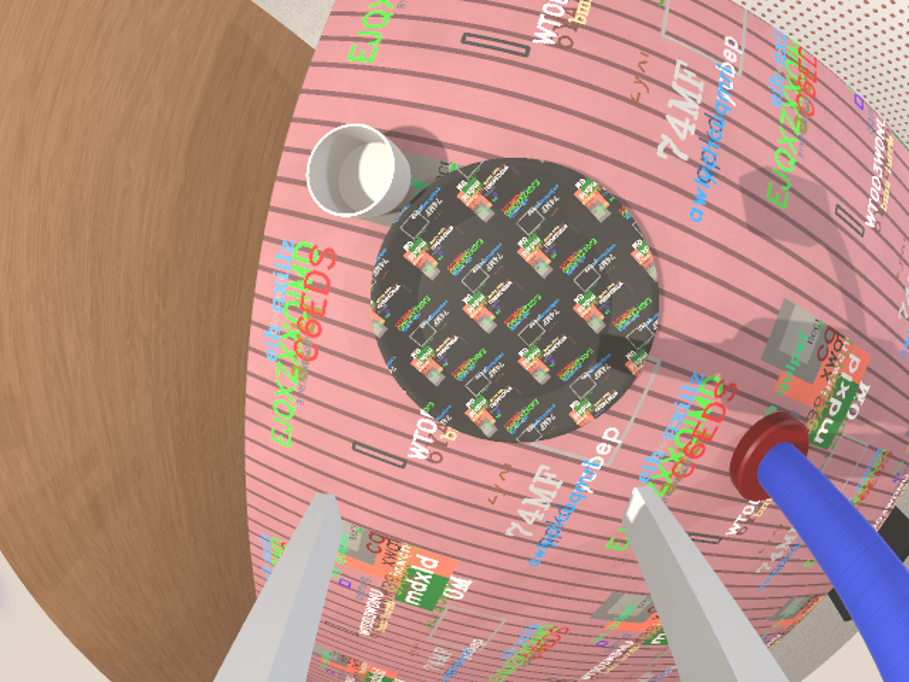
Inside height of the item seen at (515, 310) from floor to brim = 11 mm
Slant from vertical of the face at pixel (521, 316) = 90 deg
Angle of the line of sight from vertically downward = 18 deg
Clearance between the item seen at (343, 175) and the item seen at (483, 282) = 7 mm
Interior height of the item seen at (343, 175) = 42 mm
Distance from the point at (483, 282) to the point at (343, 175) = 131 mm
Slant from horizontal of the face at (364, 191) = 0 deg
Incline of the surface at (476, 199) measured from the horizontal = 20 deg
